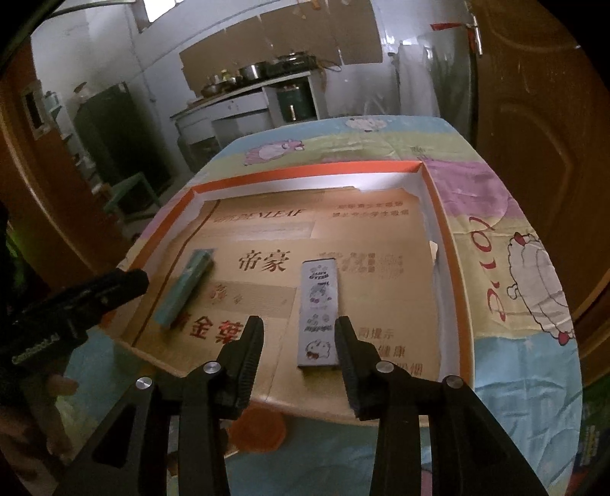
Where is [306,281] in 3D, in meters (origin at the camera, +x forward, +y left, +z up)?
(0.162, -0.004, -0.013)

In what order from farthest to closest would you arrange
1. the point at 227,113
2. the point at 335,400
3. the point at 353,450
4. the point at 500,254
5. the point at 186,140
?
1. the point at 186,140
2. the point at 227,113
3. the point at 500,254
4. the point at 335,400
5. the point at 353,450

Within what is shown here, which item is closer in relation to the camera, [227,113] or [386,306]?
[386,306]

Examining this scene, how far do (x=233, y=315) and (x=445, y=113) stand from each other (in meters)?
1.584

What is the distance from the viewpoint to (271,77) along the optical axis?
1.191 m

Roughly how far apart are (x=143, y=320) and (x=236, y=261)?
11.8cm

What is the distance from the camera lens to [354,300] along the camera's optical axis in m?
0.157

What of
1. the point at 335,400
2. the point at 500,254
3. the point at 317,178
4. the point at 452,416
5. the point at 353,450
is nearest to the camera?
the point at 452,416

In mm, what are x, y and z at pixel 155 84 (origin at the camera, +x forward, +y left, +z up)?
(1614, 1562, 1905)

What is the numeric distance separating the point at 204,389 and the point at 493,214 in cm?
27.0

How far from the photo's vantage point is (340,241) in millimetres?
195

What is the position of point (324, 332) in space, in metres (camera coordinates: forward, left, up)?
(0.135, -0.014, -0.042)

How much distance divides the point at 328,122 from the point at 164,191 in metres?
2.454

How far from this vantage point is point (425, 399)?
0.062 metres

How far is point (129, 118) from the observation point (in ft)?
5.528

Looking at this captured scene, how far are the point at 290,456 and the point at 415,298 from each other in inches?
5.01

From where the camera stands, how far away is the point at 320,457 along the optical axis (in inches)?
3.78

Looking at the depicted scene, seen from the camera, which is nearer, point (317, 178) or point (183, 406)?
point (183, 406)

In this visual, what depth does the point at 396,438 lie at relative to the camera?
45mm

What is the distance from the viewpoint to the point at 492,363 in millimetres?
101

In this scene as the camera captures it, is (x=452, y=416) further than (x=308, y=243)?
No

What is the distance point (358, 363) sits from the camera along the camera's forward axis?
8.2 cm

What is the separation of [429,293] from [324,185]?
164 mm
